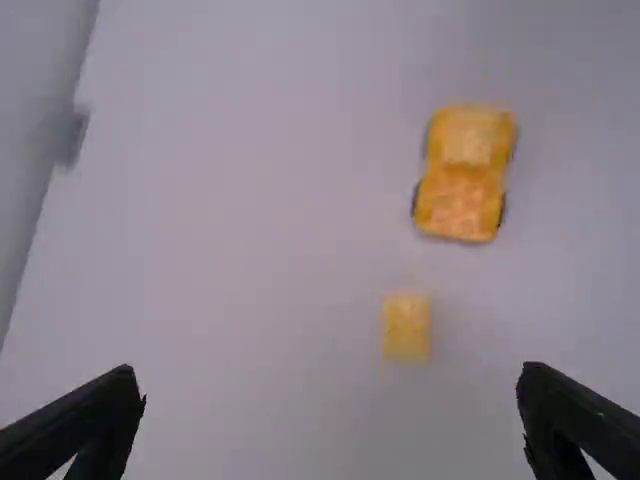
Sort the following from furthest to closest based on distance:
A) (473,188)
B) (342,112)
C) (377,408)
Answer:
(342,112)
(377,408)
(473,188)

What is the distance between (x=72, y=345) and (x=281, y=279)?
0.750 feet

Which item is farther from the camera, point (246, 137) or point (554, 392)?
point (246, 137)

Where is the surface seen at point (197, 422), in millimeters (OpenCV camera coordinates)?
(-111, 152, 329)

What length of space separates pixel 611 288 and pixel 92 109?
0.504m

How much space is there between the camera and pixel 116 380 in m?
0.085

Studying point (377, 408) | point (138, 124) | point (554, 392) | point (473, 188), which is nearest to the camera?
point (554, 392)

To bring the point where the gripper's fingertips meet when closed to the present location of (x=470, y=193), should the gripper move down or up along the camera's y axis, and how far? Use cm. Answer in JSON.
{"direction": "up", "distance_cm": 6.9}

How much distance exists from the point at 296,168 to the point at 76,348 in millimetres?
277

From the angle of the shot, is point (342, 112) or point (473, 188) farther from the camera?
point (342, 112)

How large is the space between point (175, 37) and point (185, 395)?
1.152 ft

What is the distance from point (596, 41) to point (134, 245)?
42.2 centimetres

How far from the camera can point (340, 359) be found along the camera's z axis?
0.996 feet

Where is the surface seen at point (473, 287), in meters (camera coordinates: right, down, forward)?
(0.106, 0.032, 0.284)

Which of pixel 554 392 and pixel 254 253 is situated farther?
pixel 254 253

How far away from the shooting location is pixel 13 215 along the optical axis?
0.413m

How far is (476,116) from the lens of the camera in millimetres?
266

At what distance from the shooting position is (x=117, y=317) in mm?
368

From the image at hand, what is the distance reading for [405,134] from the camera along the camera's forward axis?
0.315 meters

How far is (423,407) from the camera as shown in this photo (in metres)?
0.282

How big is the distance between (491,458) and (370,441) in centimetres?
8.4

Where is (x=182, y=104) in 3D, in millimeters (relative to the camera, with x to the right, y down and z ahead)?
(-144, -138, 383)

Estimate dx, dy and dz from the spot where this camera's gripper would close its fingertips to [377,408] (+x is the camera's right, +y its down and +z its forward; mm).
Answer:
(36, 88, 196)

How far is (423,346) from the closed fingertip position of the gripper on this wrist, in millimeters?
193

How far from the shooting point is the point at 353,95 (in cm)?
33.2

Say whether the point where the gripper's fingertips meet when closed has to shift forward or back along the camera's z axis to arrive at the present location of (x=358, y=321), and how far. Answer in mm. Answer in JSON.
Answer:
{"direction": "forward", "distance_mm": 209}

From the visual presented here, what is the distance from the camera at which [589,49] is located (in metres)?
0.285
